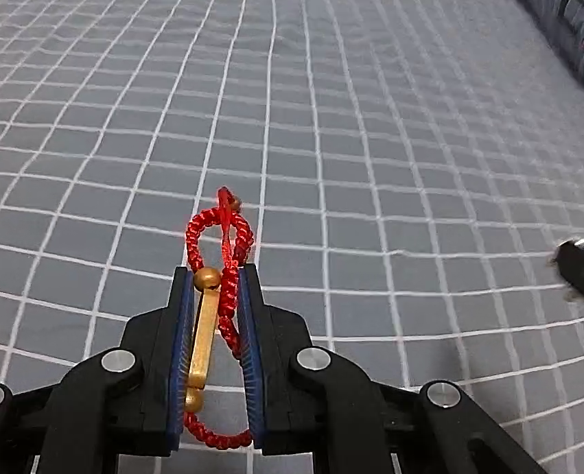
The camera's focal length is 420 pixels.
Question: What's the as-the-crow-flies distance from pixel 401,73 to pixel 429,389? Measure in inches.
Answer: 21.6 inches

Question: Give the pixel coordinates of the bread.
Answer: Bread not visible

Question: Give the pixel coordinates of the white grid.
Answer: 285,88

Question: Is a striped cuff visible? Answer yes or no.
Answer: No

